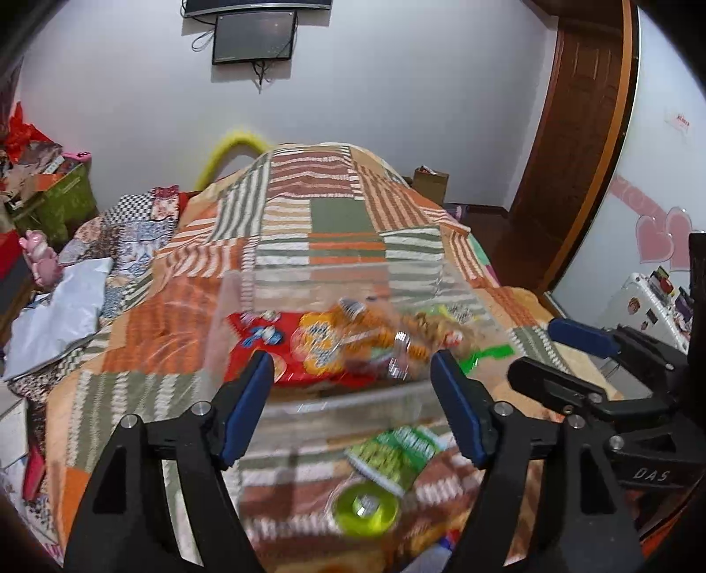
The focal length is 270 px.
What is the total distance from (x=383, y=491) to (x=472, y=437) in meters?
0.127

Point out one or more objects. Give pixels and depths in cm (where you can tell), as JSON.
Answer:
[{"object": "green pea packet", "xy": [397, 450], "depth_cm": 18.3}, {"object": "clear bin", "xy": [247, 291]}, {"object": "red packet", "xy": [254, 344]}, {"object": "striped quilt", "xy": [336, 221], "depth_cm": 47.3}]

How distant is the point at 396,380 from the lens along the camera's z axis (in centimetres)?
18.0

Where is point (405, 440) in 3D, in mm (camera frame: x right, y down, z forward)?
(43, 128, 194)

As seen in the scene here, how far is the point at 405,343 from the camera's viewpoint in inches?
7.27

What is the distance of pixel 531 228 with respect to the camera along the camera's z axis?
1868 millimetres

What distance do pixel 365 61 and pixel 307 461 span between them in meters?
1.636

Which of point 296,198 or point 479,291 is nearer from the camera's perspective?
point 479,291

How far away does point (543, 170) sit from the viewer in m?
1.619

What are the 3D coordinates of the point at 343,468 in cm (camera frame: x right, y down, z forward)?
(-0.8, 14.9, 18.2)

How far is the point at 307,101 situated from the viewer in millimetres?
1190

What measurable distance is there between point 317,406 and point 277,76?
1491 mm

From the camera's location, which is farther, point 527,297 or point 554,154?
point 554,154

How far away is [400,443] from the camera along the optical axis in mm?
190

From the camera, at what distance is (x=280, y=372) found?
0.591 feet

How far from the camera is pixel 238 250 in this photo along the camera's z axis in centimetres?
37.0

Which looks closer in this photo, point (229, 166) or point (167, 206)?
point (167, 206)

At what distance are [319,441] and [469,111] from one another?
6.507ft
